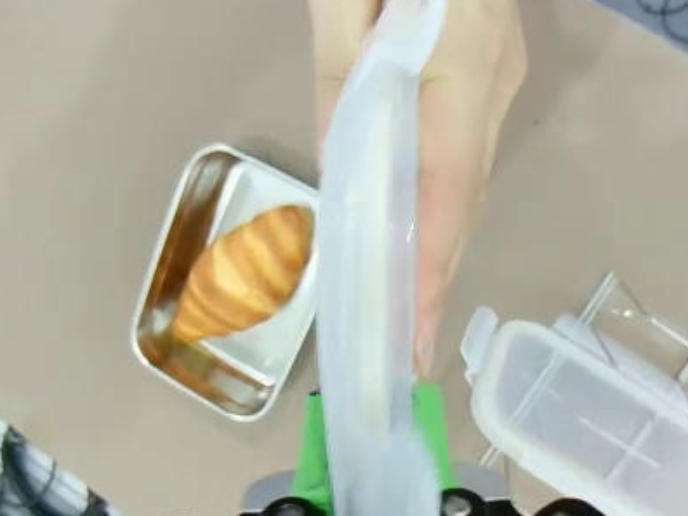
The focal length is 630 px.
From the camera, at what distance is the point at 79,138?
559 mm

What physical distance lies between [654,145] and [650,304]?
0.112m

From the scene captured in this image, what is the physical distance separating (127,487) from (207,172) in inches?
12.89

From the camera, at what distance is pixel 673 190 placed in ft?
1.283

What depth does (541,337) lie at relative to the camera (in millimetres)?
395

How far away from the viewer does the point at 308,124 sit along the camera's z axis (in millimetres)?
475

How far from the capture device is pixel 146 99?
526 millimetres

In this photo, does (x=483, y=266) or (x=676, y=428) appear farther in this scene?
(x=483, y=266)

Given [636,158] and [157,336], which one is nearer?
[636,158]

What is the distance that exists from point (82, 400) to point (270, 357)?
227 millimetres

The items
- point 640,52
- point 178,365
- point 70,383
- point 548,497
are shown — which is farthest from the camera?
point 70,383

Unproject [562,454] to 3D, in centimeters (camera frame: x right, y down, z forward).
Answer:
(11.2, 10.2, 30.2)

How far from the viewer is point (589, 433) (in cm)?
32.7

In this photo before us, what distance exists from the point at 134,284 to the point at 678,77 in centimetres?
47.3

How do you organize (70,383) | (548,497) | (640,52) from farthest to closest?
(70,383), (548,497), (640,52)

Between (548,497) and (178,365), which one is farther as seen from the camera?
(178,365)

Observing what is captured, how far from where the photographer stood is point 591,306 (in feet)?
1.369

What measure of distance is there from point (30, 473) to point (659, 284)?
3.083 ft

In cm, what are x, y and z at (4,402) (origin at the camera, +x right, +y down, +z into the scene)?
(-39.2, 15.7, 63.7)

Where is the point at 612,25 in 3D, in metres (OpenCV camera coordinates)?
(0.184, -0.166, 0.393)

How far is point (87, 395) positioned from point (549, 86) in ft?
1.650

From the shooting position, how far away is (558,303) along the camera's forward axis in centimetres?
42.5

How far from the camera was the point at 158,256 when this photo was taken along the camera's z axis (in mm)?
492
